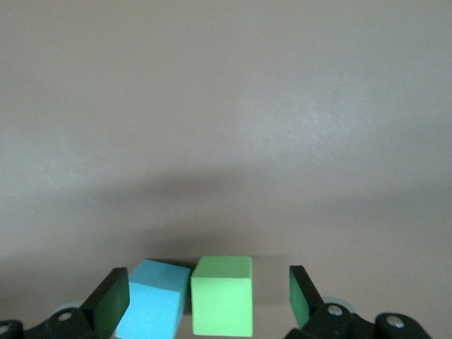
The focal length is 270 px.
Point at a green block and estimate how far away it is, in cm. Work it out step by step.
Location: (222, 278)
Edge pixels: (191, 296), (252, 296)
Apparent span = 252 - 191 = 61 px
Physical span: about 6.0 cm
Distance = focal length * physical span / apparent span = 270 * 6.0 / 61 = 26.6 cm
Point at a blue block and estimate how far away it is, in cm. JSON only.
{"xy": [157, 284], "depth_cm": 28.1}
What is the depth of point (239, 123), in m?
0.316
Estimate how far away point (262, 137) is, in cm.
31.6
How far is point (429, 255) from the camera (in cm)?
31.4
